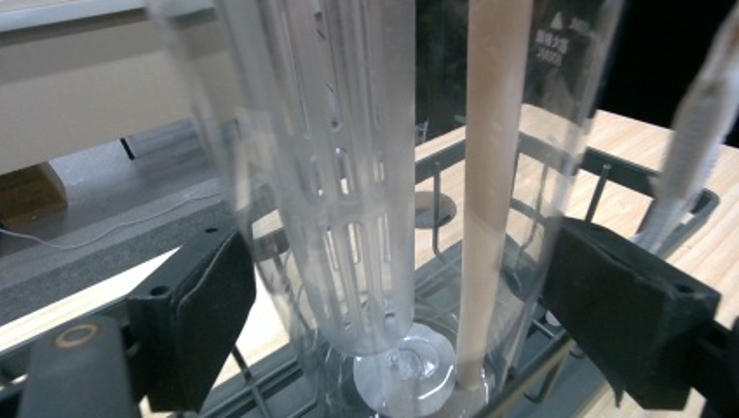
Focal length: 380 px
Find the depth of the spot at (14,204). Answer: Around 58.3 inches
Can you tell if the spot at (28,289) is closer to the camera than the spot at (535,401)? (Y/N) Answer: N
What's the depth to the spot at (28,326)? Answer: Around 9.7 inches
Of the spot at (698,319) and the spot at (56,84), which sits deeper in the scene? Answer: The spot at (56,84)
